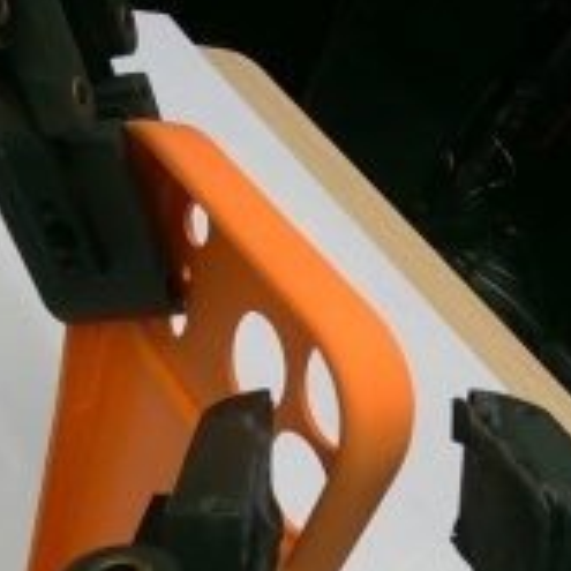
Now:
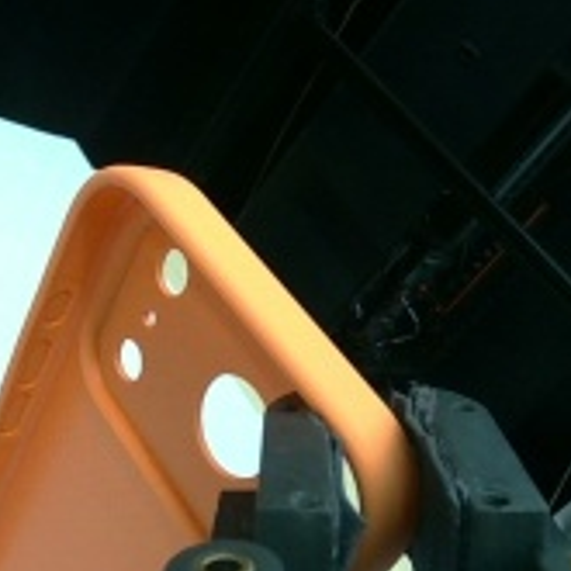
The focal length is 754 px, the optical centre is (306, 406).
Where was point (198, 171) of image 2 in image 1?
[267, 29]
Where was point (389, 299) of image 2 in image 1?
[481, 142]
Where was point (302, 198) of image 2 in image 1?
[381, 43]
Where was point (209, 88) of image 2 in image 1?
out of view
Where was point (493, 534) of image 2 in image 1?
on the gripper
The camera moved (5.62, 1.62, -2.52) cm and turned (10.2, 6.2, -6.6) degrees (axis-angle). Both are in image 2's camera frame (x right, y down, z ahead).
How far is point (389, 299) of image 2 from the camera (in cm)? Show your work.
Same point in image 1: (481, 142)
Lens distortion: small
With the camera's turn undone = (481, 142) rotated by (-10.2, -6.2, 6.6) degrees = (411, 304)
Disparity in x = 411 - 389 = 22 px
Pixels from centre = 411 - 306 = 105 px
Depth = (focal length * move right - pixels from centre * move ahead) / disparity = (754 * 5.62 - 105 * (-2.52)) / 22 = (4237.48 - (-264.6)) / 22 = 4502.08 / 22 = 204.6 cm
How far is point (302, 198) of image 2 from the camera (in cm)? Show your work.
Same point in image 1: (381, 43)
Lens distortion: small
With the camera's turn undone = (381, 43) rotated by (-10.2, -6.2, 6.6) degrees = (328, 204)
Disparity in x = 328 - 302 = 26 px
Pixels from centre = 328 - 306 = 22 px
Depth = (focal length * move right - pixels from centre * move ahead) / disparity = (754 * 5.62 - 22 * (-2.52)) / 26 = (4237.48 - (-55.44)) / 26 = 4292.92 / 26 = 165.1 cm
